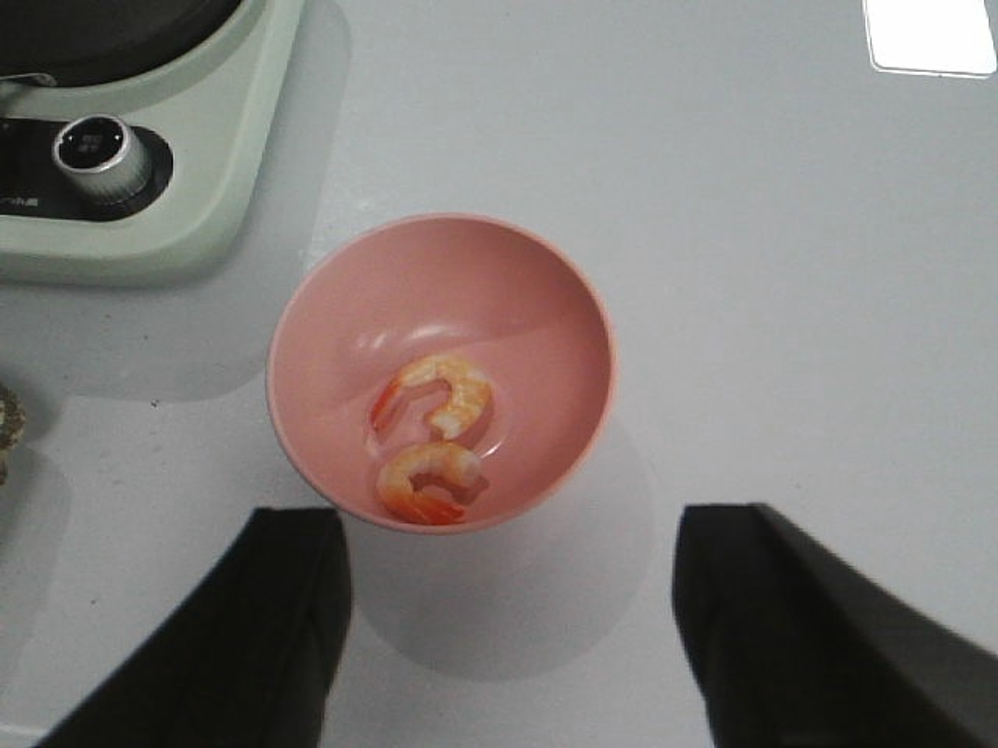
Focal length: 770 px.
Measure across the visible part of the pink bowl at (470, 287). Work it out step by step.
Actual size ≈ 13.6 cm
Edge pixels: (320, 493), (559, 254)
Apparent size = √((559 − 320)² + (493 − 254)²) = 338 px
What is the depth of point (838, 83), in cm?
43.5
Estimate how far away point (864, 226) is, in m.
0.393
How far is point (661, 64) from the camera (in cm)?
44.3
